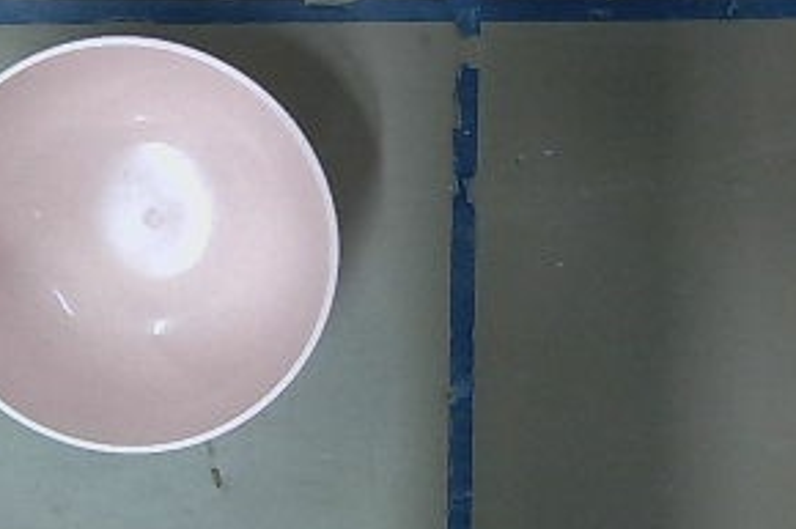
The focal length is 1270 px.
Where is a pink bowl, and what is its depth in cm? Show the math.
Location: (124, 212)
Edge pixels: (127, 39), (127, 450)
Apparent size = 450 - 39 = 411 px
Real size ≈ 15.0 cm
Distance from the camera = focal length × real size / apparent size = 1270 × 15.0 / 411 = 46.4 cm
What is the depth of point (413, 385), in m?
0.527
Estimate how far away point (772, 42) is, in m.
0.498
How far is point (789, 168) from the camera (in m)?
0.508
